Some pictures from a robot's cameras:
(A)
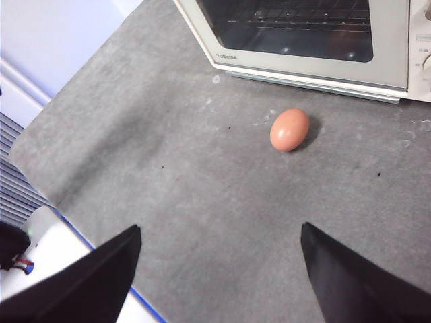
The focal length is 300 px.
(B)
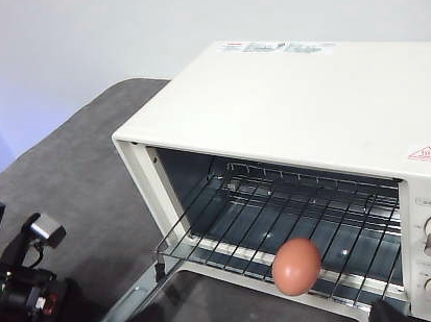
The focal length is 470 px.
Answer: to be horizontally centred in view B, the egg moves left.
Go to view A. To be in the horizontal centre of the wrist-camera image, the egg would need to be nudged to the left.
